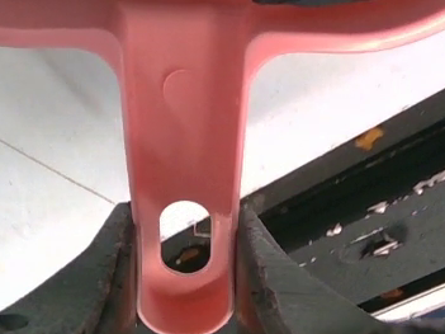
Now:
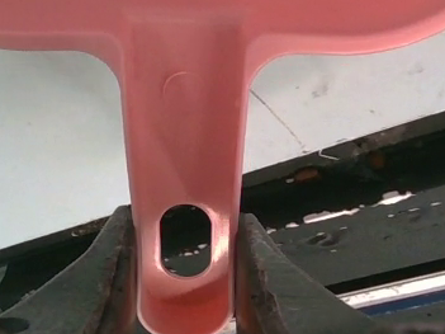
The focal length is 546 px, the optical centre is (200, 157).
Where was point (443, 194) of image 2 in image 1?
[306, 255]
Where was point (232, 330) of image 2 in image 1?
out of view
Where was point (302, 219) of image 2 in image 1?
hidden
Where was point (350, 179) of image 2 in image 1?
hidden
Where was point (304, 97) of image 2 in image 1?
hidden
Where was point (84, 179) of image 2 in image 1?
out of view
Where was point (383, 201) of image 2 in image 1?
hidden
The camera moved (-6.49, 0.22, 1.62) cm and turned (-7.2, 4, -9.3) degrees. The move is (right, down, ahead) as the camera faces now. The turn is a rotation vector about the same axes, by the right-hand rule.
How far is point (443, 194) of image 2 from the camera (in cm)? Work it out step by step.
Same point in image 1: (306, 255)
Lens distortion: small
Without the rotation = (306, 255) rotated by (7.2, -4, 9.3) degrees = (254, 197)
Parallax in x = 254 − 443 = -189 px
Pixels from centre = 254 − 200 = 54 px
Depth = (focal length × move right − pixels from centre × move ahead) / parallax = (546 × (-6.49) − 54 × 1.62) / (-189) = (-3543.54 − 87.48) / (-189) = -3631.02 / (-189) = 19.2 cm
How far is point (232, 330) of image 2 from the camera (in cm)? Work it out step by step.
Same point in image 1: out of view, so can't triangulate
Depth by eye ≈ 24.2 cm
